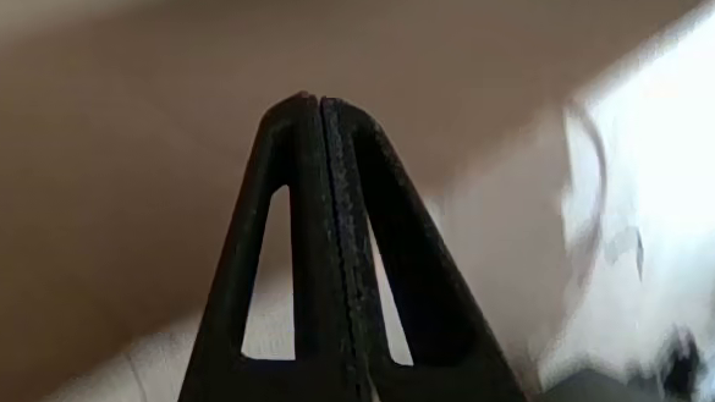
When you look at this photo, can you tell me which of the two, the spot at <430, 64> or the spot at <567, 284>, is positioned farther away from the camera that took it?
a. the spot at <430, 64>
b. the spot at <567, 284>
b.
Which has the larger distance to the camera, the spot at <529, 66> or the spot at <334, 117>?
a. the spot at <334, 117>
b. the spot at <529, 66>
b.
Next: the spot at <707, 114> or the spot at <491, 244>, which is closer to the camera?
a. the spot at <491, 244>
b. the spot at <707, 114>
a.
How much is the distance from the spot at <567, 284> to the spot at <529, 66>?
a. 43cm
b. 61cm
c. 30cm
a.
